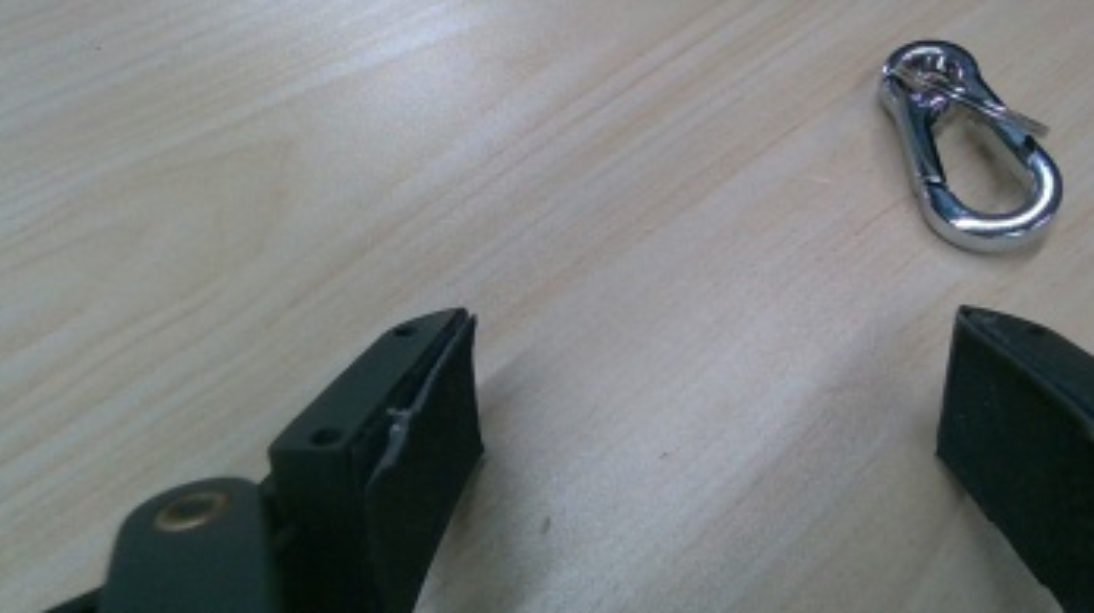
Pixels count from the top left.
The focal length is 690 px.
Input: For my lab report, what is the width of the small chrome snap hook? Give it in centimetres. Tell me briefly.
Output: The small chrome snap hook is approximately 2.5 cm in width.
